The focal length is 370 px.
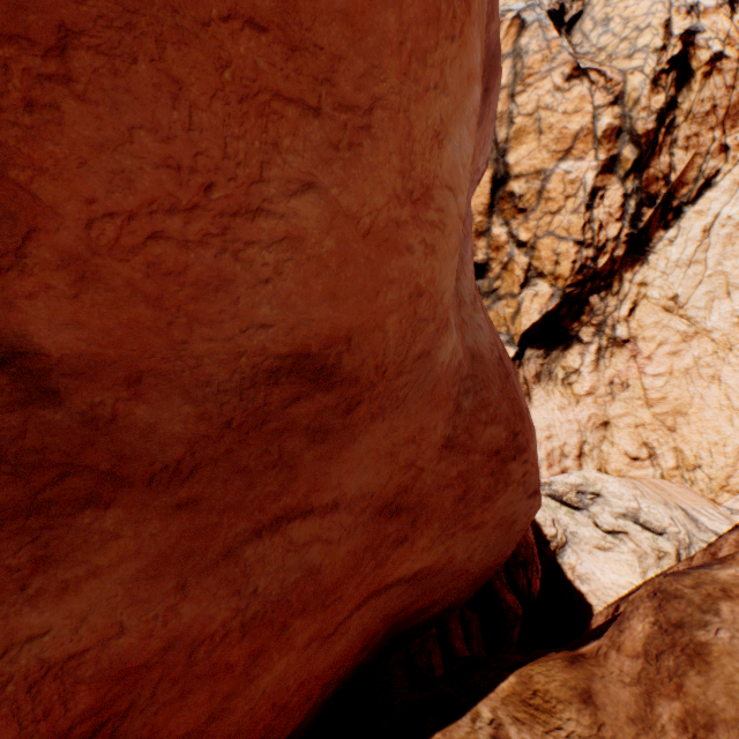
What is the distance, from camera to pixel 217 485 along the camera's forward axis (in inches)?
62.9

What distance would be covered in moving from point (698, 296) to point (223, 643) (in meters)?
24.8

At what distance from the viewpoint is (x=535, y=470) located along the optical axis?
179 inches

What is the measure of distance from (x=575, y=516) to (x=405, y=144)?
18.6 m

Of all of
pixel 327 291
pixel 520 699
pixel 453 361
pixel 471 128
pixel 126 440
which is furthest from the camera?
pixel 520 699

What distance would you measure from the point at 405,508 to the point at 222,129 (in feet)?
8.51

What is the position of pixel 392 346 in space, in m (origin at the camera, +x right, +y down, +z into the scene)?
(0.12, -0.12, 2.02)

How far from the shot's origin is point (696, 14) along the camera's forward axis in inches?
615

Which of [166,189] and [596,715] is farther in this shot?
[596,715]

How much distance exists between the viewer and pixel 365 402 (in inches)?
81.8

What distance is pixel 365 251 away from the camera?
1.57m

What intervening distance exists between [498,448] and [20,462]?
358cm

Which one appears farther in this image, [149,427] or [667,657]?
[667,657]

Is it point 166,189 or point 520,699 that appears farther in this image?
point 520,699

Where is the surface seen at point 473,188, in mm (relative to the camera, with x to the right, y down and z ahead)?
(1184, -2048, 4188)

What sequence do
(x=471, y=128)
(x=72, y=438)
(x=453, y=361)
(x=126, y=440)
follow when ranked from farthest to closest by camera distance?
(x=453, y=361) → (x=471, y=128) → (x=126, y=440) → (x=72, y=438)

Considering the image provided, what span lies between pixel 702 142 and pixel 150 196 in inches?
996

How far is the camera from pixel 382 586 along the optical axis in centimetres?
303

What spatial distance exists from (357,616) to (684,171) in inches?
956

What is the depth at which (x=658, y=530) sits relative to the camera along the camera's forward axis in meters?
14.5

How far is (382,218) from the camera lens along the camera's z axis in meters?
1.55

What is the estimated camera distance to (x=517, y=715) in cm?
318

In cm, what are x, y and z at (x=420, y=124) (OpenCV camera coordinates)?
(21, -101, 153)
